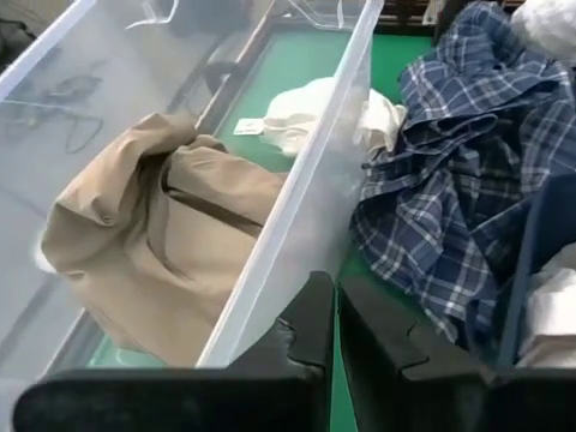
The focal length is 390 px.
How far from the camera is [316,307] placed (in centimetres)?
8.0

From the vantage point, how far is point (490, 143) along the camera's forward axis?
0.385m

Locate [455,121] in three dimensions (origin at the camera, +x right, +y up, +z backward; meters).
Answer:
(0.169, 0.095, -0.387)

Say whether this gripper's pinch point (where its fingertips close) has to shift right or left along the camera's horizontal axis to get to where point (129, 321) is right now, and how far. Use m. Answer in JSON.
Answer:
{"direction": "left", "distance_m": 0.151}

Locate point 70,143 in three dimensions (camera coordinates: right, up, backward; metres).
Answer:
(-0.236, 0.079, -0.427)

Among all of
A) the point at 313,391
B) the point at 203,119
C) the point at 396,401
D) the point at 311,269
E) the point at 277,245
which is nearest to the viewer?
the point at 313,391

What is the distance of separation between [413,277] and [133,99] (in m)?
0.386

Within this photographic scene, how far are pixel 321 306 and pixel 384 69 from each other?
0.646 meters

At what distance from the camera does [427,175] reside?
0.380 m

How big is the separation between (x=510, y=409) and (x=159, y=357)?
0.336 m

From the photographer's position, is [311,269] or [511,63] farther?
[511,63]

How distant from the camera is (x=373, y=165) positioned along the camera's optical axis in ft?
1.342

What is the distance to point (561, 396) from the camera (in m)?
0.034

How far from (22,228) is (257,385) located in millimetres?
450

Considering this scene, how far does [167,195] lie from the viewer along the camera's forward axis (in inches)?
15.57

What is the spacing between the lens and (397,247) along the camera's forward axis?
1.275 feet

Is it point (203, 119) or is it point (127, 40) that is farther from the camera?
point (203, 119)

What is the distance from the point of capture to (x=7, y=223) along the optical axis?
0.386 meters

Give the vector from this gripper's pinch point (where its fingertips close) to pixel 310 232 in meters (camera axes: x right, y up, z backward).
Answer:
(0.003, 0.008, -0.172)

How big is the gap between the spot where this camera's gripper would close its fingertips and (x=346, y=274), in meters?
0.348

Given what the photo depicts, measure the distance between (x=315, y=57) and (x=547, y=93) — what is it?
38.6 centimetres

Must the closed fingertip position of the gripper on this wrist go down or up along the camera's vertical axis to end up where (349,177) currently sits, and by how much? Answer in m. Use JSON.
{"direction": "up", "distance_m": 0.058}

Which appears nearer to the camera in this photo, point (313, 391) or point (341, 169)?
point (313, 391)

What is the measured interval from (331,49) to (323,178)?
1.555ft

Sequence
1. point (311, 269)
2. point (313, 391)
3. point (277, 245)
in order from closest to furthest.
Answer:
point (313, 391), point (277, 245), point (311, 269)

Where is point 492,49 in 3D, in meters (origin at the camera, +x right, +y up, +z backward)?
(0.268, 0.218, -0.499)

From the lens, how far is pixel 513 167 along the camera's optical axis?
0.374m
